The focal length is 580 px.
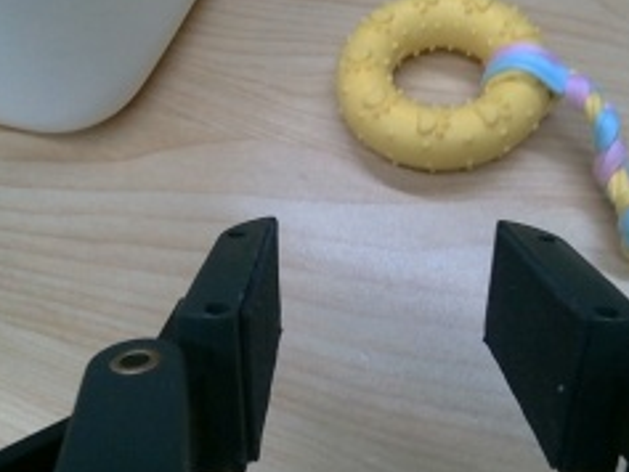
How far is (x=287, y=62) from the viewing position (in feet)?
0.704

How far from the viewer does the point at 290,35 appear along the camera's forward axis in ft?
0.722

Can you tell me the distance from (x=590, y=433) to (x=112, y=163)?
0.175 meters

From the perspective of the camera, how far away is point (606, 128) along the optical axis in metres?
0.163

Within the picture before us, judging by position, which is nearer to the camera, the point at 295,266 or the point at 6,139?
the point at 295,266

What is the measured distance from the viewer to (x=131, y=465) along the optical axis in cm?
5.5

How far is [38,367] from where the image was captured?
17.4 cm

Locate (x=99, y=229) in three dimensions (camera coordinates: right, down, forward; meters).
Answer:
(-0.070, -0.002, 0.193)

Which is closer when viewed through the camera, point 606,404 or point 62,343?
point 606,404

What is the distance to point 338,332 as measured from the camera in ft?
0.549

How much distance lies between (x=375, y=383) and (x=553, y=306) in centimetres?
8.7

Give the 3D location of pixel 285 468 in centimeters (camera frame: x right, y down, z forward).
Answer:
(-0.8, 6.2, 15.3)

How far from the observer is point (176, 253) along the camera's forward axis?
18.5cm

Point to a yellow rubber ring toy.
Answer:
(439, 78)

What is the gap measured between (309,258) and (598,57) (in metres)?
0.125

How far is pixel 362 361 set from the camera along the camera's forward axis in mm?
163

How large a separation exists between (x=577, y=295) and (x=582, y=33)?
163mm

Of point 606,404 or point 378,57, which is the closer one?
point 606,404
